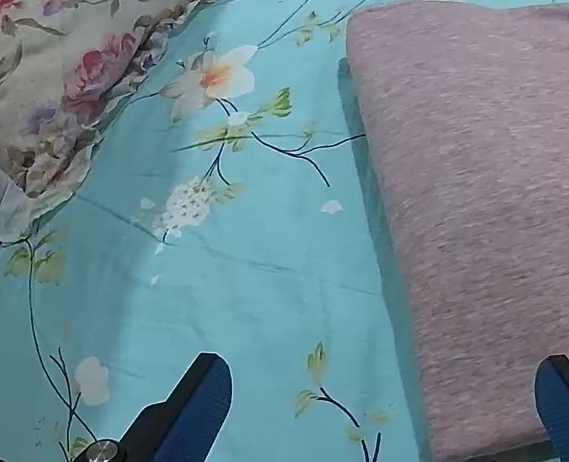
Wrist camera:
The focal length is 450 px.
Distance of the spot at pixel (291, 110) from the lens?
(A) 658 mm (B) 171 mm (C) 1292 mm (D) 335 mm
(D)

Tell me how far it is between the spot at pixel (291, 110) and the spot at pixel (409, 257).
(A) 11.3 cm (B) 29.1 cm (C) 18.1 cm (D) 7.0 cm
(C)

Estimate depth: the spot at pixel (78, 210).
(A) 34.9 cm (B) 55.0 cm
(A)

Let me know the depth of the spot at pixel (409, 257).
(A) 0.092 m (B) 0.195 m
(B)

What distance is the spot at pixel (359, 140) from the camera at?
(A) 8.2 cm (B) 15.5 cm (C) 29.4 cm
(C)

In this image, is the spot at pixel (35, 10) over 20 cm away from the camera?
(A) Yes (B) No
(A)

